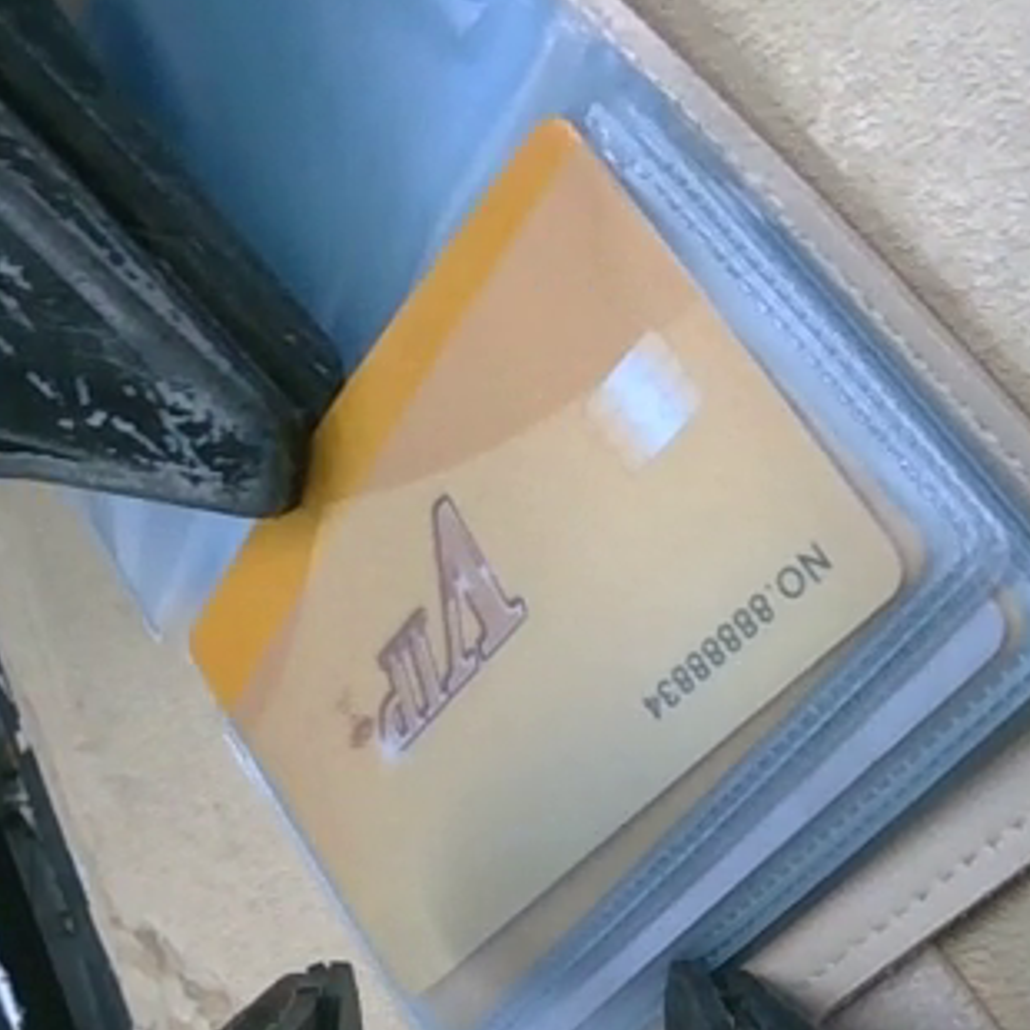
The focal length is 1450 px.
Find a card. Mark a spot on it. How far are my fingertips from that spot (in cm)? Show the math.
Where the fingertips would meet: pixel (522, 940), depth ≈ 14.8 cm
Card: pixel (579, 556), depth ≈ 14.0 cm
Forward = object depth − fingertip depth = 14.0 − 14.8 = -0.8 cm
Right of the fingertips ≈ 0.6 cm
Down from the fingertips ≈ -3.9 cm
Total distance = √(forward² + right² + down²) = √((-0.8)² + 0.6² + (-3.9)²) = 4.0 cm
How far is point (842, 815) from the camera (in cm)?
13.2
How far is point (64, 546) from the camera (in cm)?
23.4
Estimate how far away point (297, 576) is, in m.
0.164
